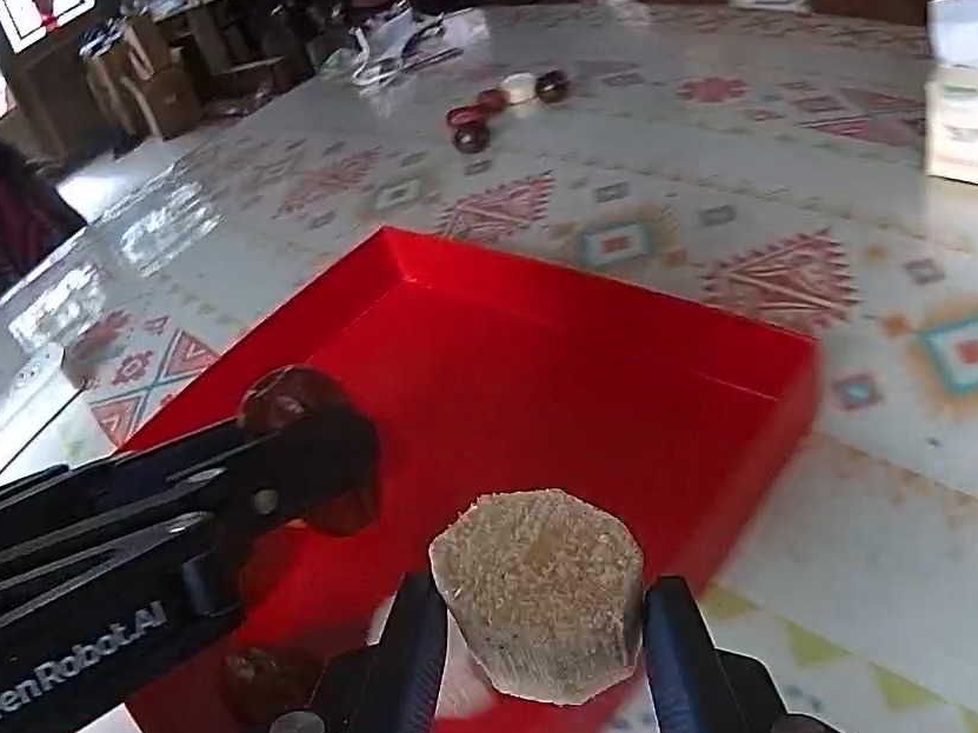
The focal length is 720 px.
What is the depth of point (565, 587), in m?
0.110
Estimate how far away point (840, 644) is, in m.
0.190
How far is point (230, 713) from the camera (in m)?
0.199
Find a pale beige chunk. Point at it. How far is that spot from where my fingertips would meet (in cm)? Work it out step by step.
Where the fingertips would meet: pixel (543, 605), depth ≈ 12.9 cm
Pale beige chunk: pixel (538, 578), depth ≈ 11.1 cm
Forward = object depth - fingertip depth = 11.1 - 12.9 = -1.8 cm
Right of the fingertips ≈ -0.1 cm
Down from the fingertips ≈ -1.0 cm
Straight-line distance = √(forward² + right² + down²) = √((-1.8)² + (-0.1)² + (-1.0)²) = 2.1 cm
